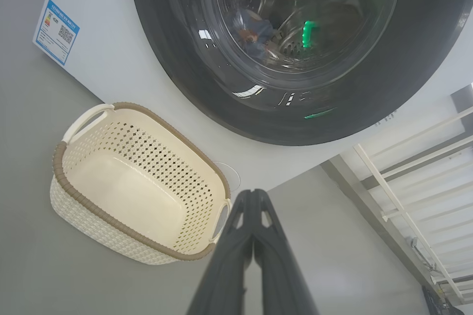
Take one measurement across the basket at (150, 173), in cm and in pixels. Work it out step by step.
Physical size ≈ 23.4 cm
Edges: (103, 244), (178, 133)
Apparent size = √((178 − 103)² + (244 − 133)²) = 134 px
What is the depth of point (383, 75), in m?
0.350
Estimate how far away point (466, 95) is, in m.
1.188
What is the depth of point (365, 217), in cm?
162.6
